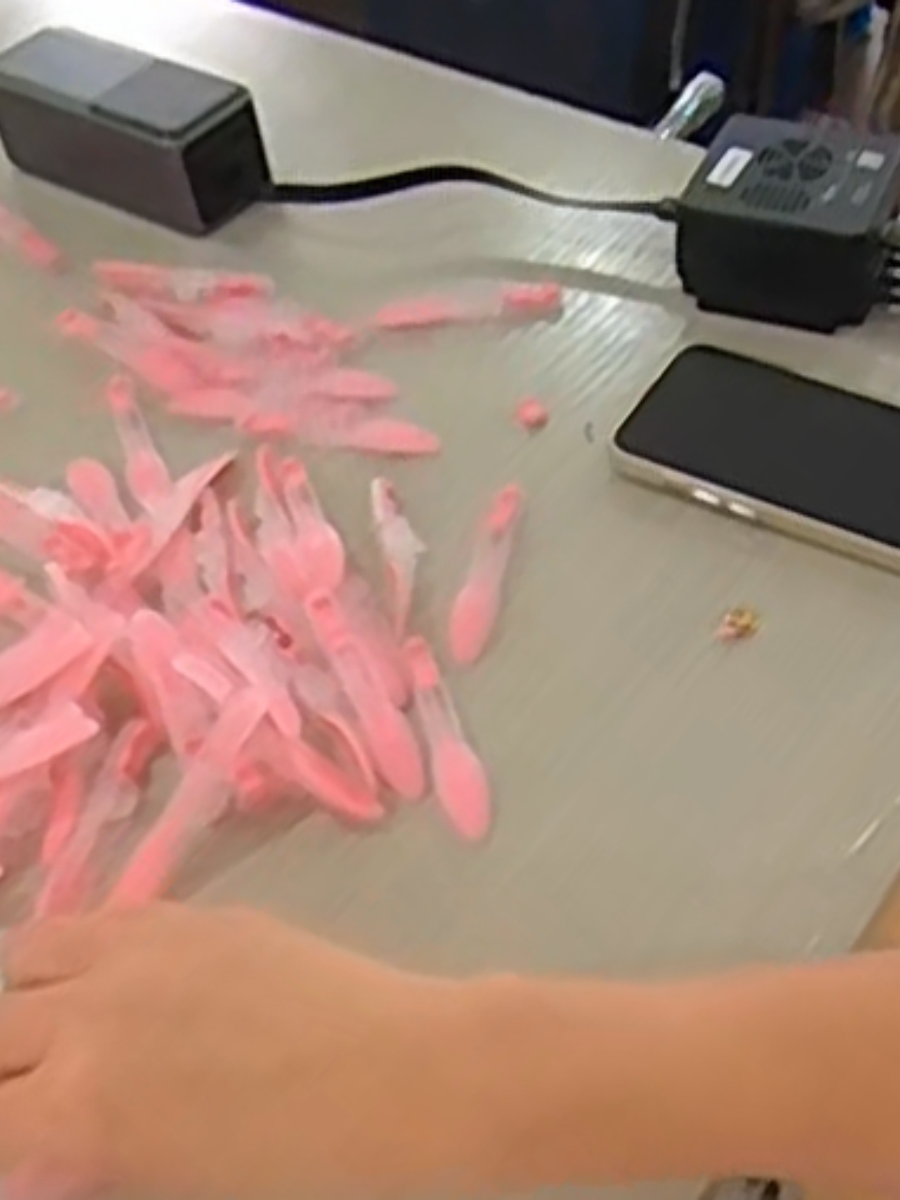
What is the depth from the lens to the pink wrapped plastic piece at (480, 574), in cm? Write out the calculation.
Edges: (513, 483), (457, 664)
Physical size parallel to the image plane ≈ 6.5 cm
Size in pixels = √((513 - 457)² + (664 - 483)²) = 189 px
Focal length ≈ 1510 px
Distance from the camera = focal length · physical size / size in pixels = 1510 · 6.5 / 189 = 51.9 cm
